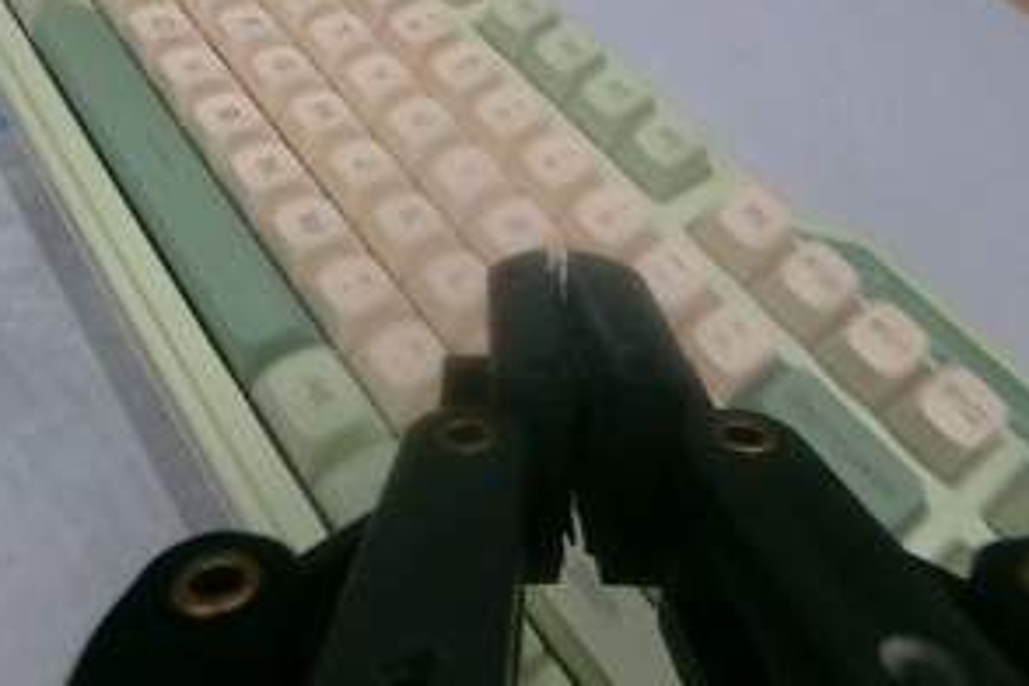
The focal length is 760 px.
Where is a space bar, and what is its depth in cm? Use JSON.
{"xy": [253, 316], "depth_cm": 14.7}
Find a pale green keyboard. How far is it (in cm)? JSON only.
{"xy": [323, 113], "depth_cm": 18.0}
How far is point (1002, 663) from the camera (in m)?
0.048
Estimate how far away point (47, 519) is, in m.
0.145
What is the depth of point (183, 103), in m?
0.179
